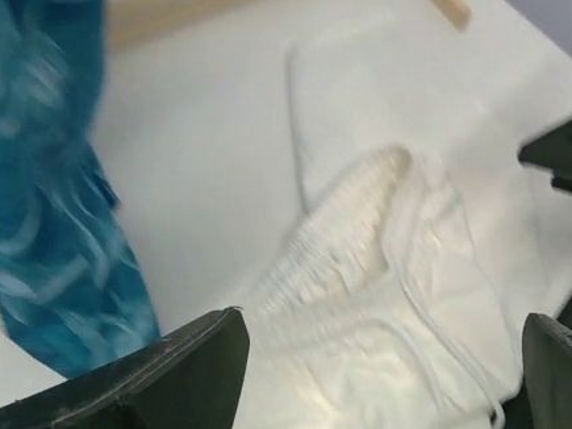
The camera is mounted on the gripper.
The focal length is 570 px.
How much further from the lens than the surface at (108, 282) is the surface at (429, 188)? Depth difference is 0.09 m.
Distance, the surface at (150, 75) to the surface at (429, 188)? Straight line: 0.27 m.
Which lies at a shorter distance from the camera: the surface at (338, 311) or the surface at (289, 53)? The surface at (338, 311), by the look of it.
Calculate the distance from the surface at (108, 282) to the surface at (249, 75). That's roughly 0.26 m.
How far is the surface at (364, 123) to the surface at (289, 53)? Estimated: 0.10 m.
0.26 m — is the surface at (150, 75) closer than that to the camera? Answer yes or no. no
